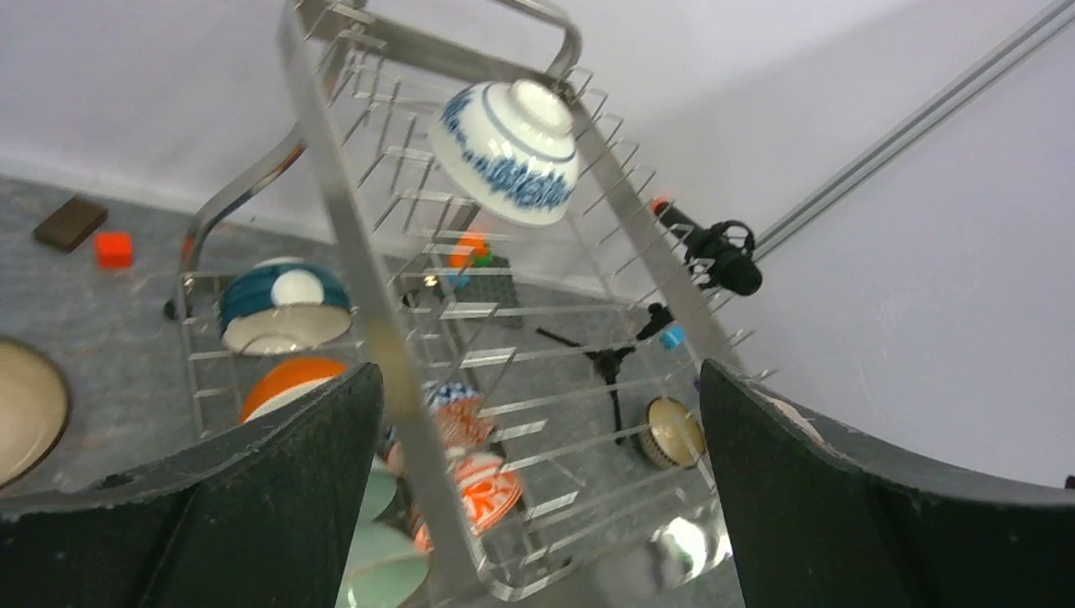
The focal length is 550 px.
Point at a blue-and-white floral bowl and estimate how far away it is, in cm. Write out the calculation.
Position in the image: (502, 142)
Opposite edges: (458, 92), (567, 200)
Span in the image = sqrt((567 - 458)^2 + (200 - 92)^2) = 153 px
Actual span: about 10.3 cm
Depth = focal length * actual span / span in the image = 550 * 10.3 / 153 = 37.0 cm
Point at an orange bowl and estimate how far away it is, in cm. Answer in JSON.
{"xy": [301, 374], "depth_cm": 44.4}
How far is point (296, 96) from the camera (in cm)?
31.5
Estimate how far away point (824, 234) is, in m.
0.914
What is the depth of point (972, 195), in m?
0.754
